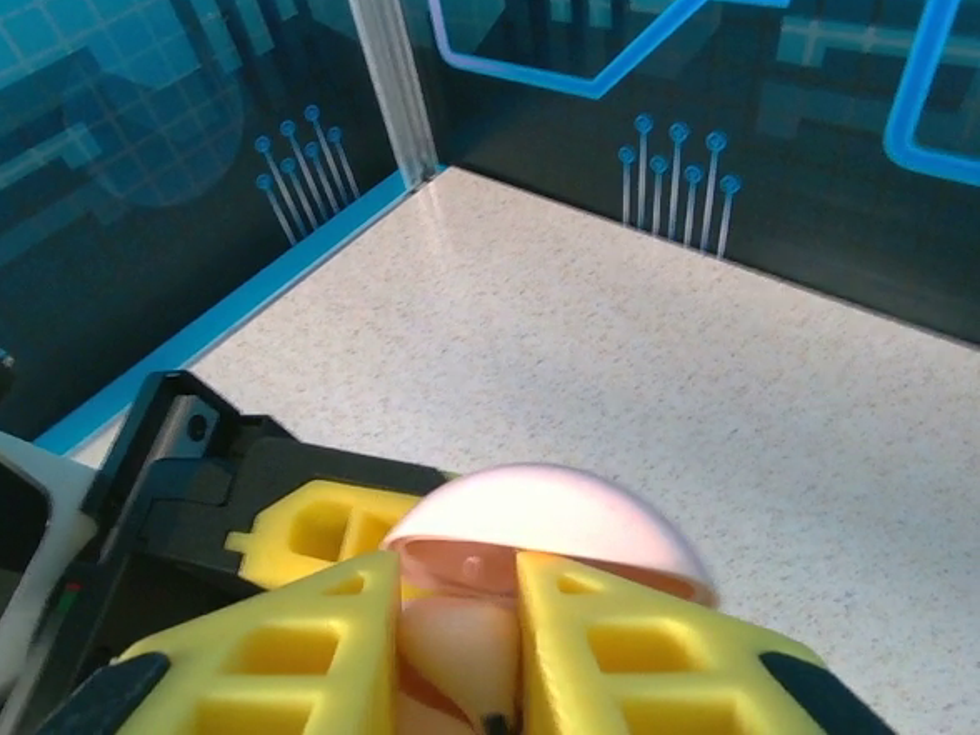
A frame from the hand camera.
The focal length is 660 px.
Robot, how far are your fingertips from the pale pink earbud @ column 472, row 627? In cm, please. Number only. -> 1.9
